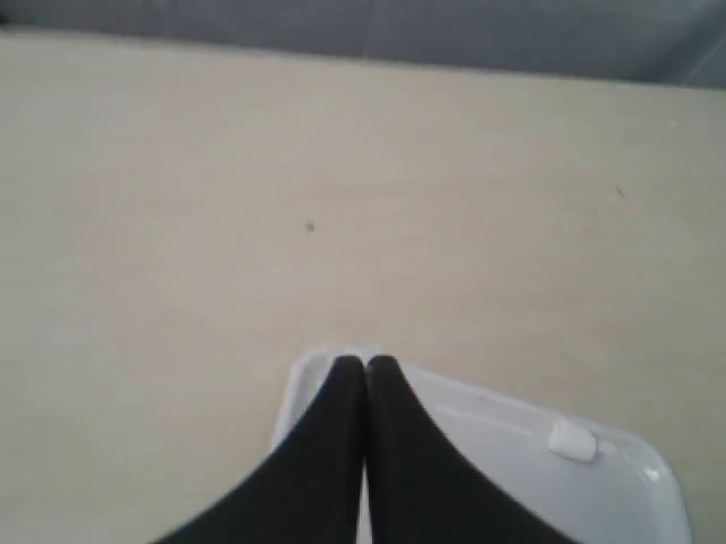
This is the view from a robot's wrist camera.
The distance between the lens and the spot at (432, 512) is 6.5 centimeters.
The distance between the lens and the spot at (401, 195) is 48.3 centimeters.
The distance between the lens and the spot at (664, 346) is 45.6 centimeters.
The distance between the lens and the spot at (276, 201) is 43.8 centimeters.
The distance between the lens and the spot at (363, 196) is 46.9 centimeters.
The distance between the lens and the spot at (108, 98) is 45.2 centimeters.
